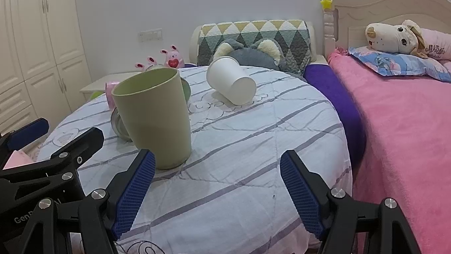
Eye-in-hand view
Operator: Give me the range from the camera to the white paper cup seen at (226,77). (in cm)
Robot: 34 cm
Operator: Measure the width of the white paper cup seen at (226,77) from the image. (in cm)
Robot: 6 cm
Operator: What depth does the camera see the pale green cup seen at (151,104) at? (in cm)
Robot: 18 cm
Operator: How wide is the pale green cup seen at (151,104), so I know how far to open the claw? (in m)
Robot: 0.07 m
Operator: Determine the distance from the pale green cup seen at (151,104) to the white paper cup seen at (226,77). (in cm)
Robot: 18 cm
